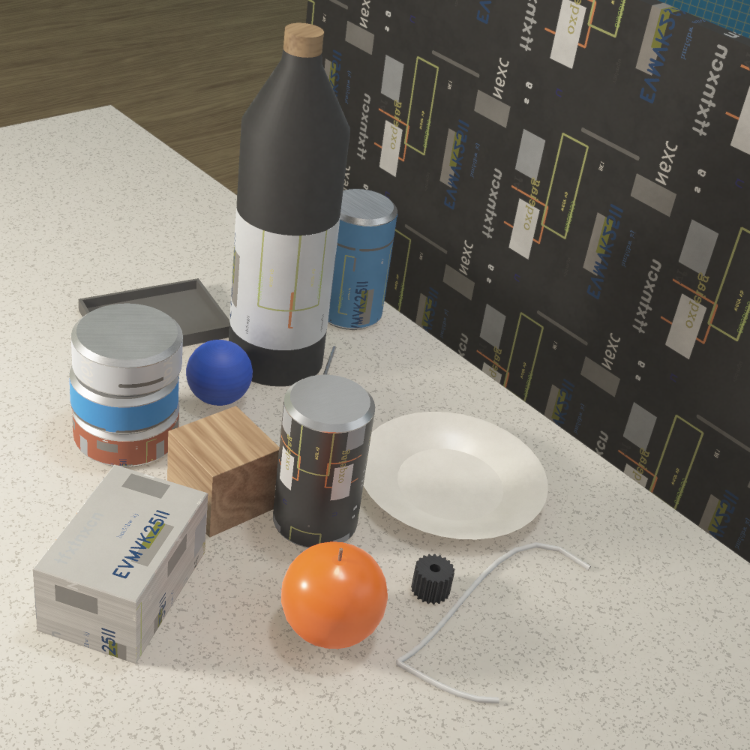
1. distance point (611, 351) and the bottle @ (288, 214)
In cm, please. Leave out the unit.
58.7
2. distance the plate @ (454, 475) and point (288, 187)
In cm, please. Leave out the unit.
27.3
3. distance the can @ (322, 460) and point (136, 447)
In cm, please. Leave out the unit.
17.5
